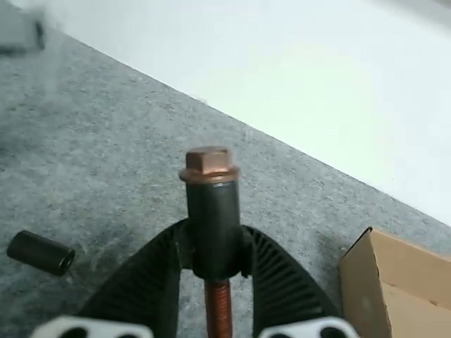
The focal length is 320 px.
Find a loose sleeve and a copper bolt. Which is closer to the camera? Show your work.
Loose sleeve: pixel (39, 252), depth ≈ 19.0 cm
Copper bolt: pixel (207, 163), depth ≈ 10.9 cm
Compare the depths: 10.9 < 19.0
Closer: copper bolt
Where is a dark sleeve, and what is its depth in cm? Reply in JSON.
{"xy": [211, 222], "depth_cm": 10.9}
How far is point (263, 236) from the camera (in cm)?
11.5
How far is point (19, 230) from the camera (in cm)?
21.0
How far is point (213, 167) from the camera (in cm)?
11.0
